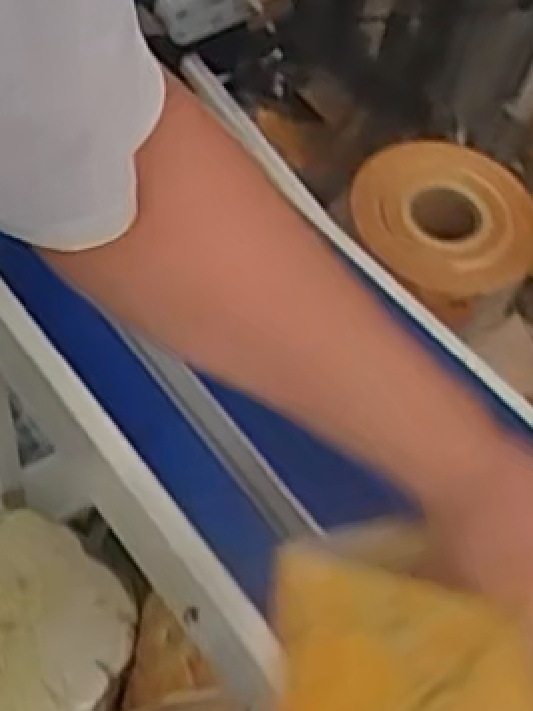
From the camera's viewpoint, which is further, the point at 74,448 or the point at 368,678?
the point at 74,448

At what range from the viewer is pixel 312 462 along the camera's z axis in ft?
2.691

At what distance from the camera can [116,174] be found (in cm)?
45.9

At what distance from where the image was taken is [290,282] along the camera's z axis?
20.11 inches

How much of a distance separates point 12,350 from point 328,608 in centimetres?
57.1

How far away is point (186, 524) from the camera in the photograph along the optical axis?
35.56 inches

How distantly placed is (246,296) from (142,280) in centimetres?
5.1

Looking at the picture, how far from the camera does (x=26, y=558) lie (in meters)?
1.184

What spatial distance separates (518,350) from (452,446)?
1210mm

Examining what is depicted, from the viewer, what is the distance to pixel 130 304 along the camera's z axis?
0.527 m

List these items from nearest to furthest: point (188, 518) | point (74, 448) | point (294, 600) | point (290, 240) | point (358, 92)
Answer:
point (290, 240) → point (294, 600) → point (188, 518) → point (74, 448) → point (358, 92)

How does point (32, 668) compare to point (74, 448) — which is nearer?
point (74, 448)

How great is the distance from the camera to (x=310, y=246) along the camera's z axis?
51.3 cm

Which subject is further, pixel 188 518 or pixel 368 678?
pixel 188 518

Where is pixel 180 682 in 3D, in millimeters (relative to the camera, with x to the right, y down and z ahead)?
(-81, 302, 1050)

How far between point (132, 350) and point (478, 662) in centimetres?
51.1

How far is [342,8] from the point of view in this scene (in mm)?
1979

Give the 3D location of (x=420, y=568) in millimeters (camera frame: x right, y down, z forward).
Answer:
(73, 102, 551)

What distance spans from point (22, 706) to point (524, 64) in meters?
1.189

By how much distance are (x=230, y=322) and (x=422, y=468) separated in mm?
107

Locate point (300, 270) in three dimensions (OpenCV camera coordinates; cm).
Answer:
(1.5, -3.9, 51.2)

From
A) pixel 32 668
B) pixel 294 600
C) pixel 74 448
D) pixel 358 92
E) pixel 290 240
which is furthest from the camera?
pixel 358 92

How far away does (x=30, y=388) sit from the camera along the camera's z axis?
1.041 m
